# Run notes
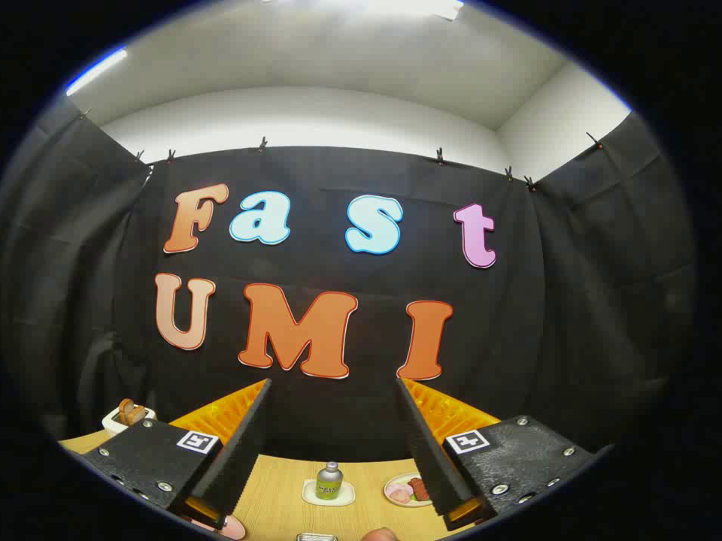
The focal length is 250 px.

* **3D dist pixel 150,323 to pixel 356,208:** 37.2 in
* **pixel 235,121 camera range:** 40.2 in
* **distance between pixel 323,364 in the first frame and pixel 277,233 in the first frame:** 19.8 in
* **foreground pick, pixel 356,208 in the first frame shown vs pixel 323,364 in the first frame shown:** Pixel 323,364 in the first frame shown
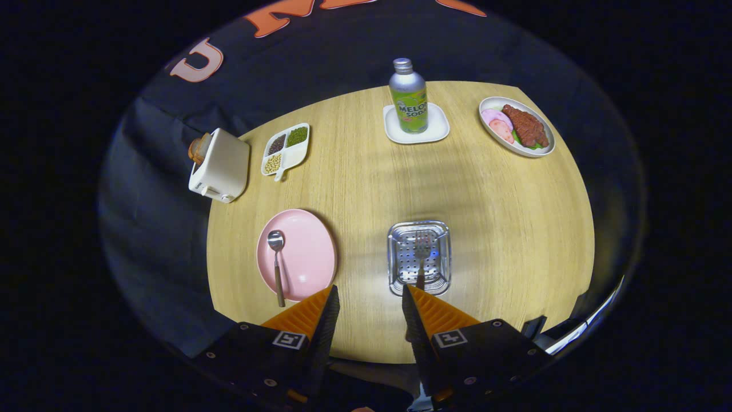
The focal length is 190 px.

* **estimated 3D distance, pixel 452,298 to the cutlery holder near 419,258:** 4.2 in
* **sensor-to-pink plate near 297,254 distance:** 13.8 in
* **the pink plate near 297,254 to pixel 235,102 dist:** 31.1 in
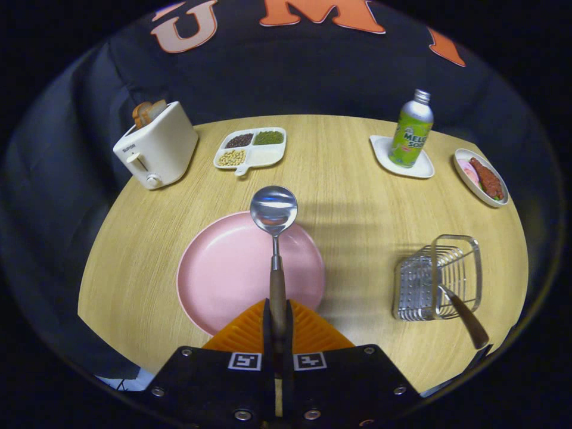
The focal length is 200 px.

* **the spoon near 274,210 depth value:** 6.8 in
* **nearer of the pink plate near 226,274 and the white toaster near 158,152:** The pink plate
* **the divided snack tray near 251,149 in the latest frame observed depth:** 15.9 in
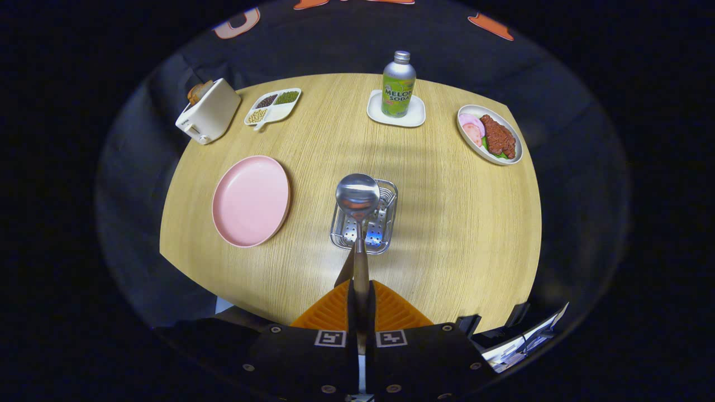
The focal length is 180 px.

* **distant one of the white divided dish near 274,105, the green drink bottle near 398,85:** The white divided dish
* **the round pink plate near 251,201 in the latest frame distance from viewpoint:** 13.0 in
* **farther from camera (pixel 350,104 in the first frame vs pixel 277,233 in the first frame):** Pixel 350,104 in the first frame
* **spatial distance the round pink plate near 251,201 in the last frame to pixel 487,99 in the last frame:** 29.6 in
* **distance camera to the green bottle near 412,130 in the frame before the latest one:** 10.1 in
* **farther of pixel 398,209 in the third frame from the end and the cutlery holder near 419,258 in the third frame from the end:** Pixel 398,209 in the third frame from the end
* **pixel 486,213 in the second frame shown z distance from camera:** 11.0 in
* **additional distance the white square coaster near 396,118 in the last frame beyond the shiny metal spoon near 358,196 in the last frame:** 7.7 in
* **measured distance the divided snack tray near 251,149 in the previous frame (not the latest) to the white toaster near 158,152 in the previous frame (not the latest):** 7.9 in
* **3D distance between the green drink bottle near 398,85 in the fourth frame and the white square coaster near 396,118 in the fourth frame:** 4.4 in
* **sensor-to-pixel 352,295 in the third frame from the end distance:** 12.2 in
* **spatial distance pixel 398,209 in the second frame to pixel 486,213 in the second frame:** 6.2 in
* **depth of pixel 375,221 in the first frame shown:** 31.8 in
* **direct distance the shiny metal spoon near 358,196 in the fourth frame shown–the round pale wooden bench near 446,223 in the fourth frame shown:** 8.5 in
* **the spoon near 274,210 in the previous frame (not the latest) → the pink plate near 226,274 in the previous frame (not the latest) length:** 5.8 in
